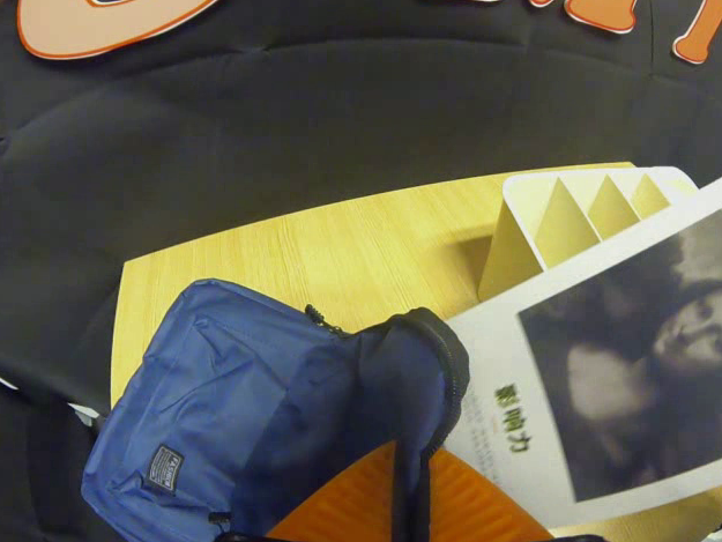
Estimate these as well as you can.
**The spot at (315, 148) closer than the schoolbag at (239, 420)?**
No

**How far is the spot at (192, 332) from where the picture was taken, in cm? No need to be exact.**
35 centimeters

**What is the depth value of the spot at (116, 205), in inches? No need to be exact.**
18 inches

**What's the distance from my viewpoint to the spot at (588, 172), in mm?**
373 millimeters

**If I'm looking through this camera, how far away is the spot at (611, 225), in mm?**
393 millimeters

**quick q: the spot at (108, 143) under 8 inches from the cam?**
No

